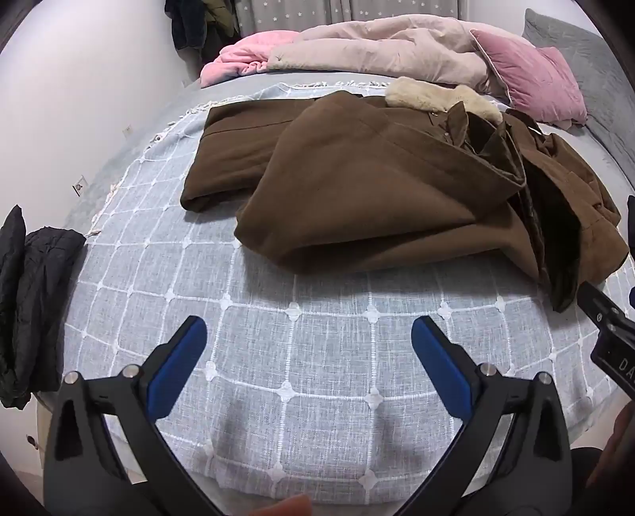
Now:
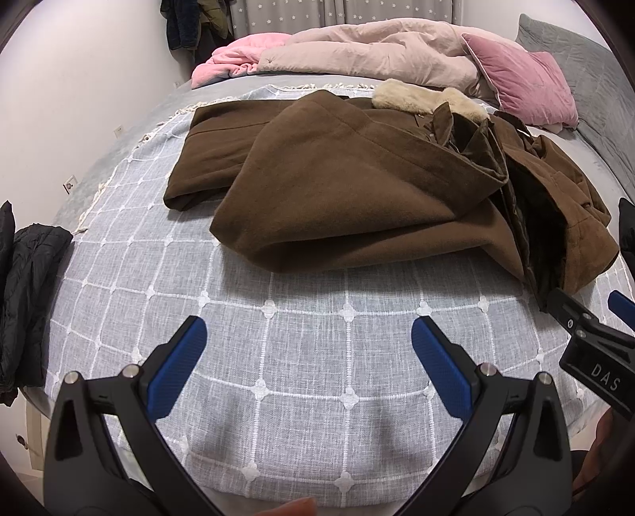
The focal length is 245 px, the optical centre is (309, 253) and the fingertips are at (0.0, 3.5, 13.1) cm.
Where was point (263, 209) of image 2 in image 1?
[289, 212]
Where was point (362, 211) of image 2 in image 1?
[386, 214]
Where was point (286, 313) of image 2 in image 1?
[311, 315]
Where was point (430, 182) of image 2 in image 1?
[451, 185]
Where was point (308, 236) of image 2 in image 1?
[333, 239]
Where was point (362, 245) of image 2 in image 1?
[386, 248]
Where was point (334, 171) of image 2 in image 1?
[358, 173]
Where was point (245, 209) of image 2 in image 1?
[271, 212]
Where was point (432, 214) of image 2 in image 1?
[453, 217]
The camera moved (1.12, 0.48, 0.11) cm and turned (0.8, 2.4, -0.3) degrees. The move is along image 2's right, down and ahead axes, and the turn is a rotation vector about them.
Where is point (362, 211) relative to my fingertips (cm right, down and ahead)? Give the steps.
In image 1: (386, 214)
Lens distortion: too large to triangulate
Depth ≈ 17.7 cm
Right of the camera ≈ 4.0 cm
Down from the camera ≈ -3.2 cm
Offset = (right, down, depth) - fingertips = (4.0, -3.2, 17.7) - (0.0, 3.5, 13.1) = (4.0, -6.7, 4.6) cm
Between the fingers? no
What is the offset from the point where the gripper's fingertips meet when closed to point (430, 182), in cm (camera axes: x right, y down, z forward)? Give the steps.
In image 1: (451, 185)
Lens distortion: too large to triangulate
Depth ≈ 18.3 cm
Right of the camera ≈ 10.3 cm
Down from the camera ≈ -6.1 cm
Offset = (right, down, depth) - fingertips = (10.3, -6.1, 18.3) - (0.0, 3.5, 13.1) = (10.3, -9.6, 5.2) cm
Between the fingers? no
